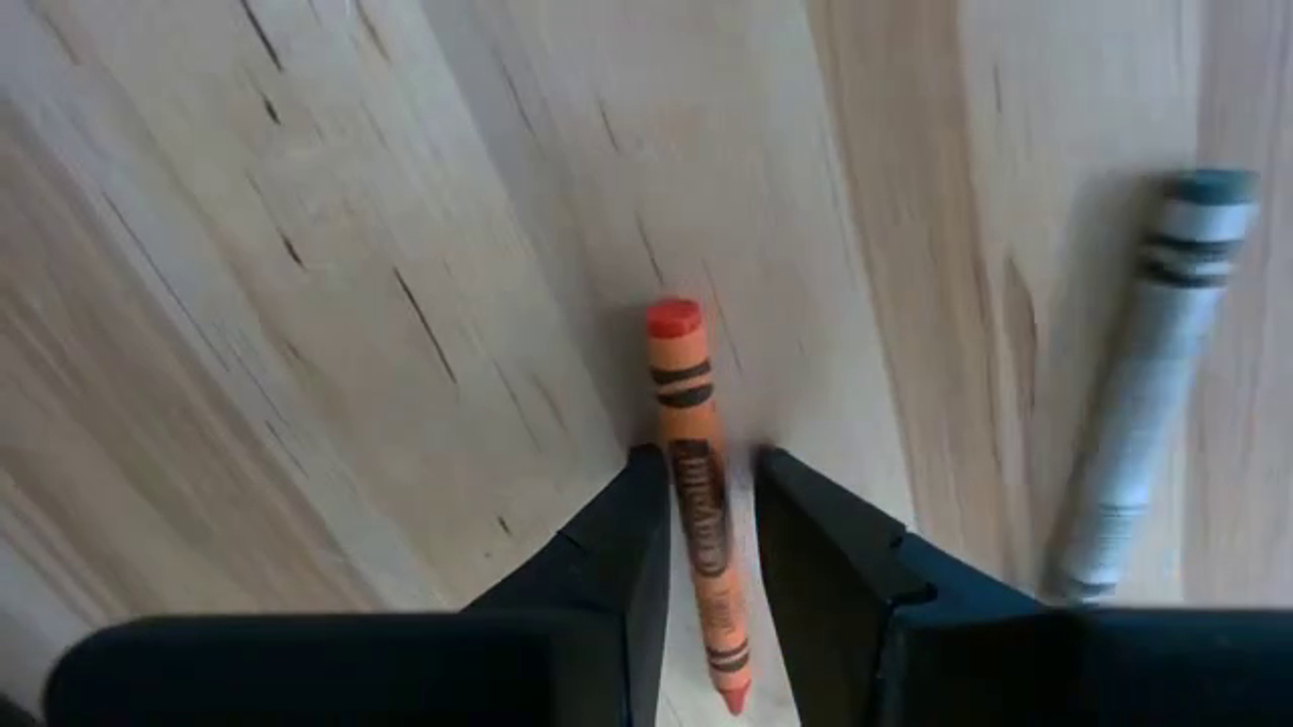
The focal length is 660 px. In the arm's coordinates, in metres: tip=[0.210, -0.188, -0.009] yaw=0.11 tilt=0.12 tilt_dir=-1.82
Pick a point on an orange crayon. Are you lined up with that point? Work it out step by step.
Orange crayon: at (685, 384)
Where the gripper would land: (721, 475)
Offset right in the image ≈ -0.006 m
Offset up in the image ≈ 0.020 m
Image right, in the arm's axes = (cos(yaw), sin(yaw)) = (cos(0.11), sin(0.11)) = (0.994, 0.110)
Image up, in the arm's axes = (-sin(yaw), cos(yaw)) = (-0.110, 0.994)
Move = offset right * image right + offset up * image up = -0.006 * (0.994, 0.110) + 0.020 * (-0.110, 0.994) = (-0.008, 0.019) m
Goal = tip + move = (0.210, -0.188) + (-0.008, 0.019) = (0.202, -0.169) m
Distance to move = sqrt((-0.008)^2 + 0.019^2) = 0.021 m
Lined up (within 0.02 m)? 0.021 >= 0.02, so no
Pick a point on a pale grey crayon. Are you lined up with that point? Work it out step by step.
Pale grey crayon: at (1136, 384)
Where the gripper would land: (721, 475)
Offset right in the image ≈ 0.062 m
Offset up in the image ≈ 0.018 m
Image right, in the arm's axes = (cos(yaw), sin(yaw)) = (cos(0.11), sin(0.11)) = (0.994, 0.110)
Image up, in the arm's axes = (-sin(yaw), cos(yaw)) = (-0.110, 0.994)
Move = offset right * image right + offset up * image up = 0.062 * (0.994, 0.110) + 0.018 * (-0.110, 0.994) = (0.060, 0.025) m
Goal = tip + move = (0.210, -0.188) + (0.060, 0.025) = (0.270, -0.163) m
Distance to move = sqrt(0.060^2 + 0.025^2) = 0.065 m
Lined up (within 0.02 m)? 0.065 >= 0.02, so no
